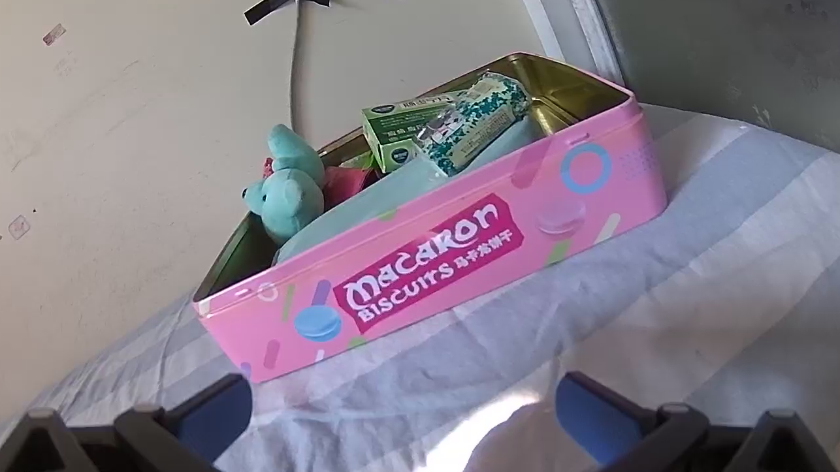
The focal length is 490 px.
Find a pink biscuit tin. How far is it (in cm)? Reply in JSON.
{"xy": [588, 182], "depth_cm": 24.2}
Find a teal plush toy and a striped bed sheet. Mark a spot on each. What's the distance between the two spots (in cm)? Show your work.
Teal plush toy: at (287, 200), depth ≈ 38.9 cm
Striped bed sheet: at (773, 285), depth ≈ 17.7 cm
Gap in the image plane ≈ 27.4 cm
Depth gap = 38.9 − 17.7 = 21.2 cm
Straight-line distance = √(gap in the image plane² + depth gap²) = √(27.4² + 21.2²) = 34.6 cm
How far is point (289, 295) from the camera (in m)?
0.273
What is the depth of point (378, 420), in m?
0.236
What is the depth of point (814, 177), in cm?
20.6
